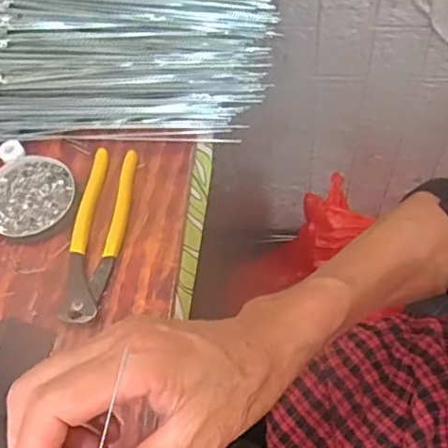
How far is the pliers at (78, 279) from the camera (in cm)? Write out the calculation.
Edge pixels: (129, 150), (92, 320)
True size across the line of sight ≈ 14.9 cm
Size in the image = sqrt((129 - 92)^2 + (320 - 150)^2) = 174 px
Focal length ≈ 560 px
Distance from the camera = focal length * true size / size in the image = 560 * 14.9 / 174 = 48.0 cm
